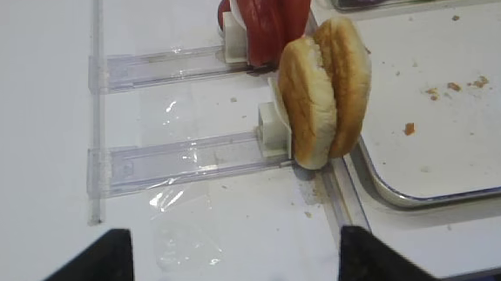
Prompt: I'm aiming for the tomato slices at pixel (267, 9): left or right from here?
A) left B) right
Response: B

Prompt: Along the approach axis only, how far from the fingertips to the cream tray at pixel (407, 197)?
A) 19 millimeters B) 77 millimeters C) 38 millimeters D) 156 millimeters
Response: D

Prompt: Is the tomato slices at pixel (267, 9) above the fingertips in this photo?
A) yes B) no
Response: A

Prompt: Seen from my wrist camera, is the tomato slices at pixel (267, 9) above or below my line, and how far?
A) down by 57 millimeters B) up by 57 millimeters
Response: B

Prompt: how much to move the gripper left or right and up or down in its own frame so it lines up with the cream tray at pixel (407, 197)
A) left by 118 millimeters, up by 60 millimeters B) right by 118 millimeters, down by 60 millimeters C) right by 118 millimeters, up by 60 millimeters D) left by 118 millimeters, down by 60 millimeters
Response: B

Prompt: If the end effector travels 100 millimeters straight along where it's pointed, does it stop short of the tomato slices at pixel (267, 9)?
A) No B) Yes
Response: B

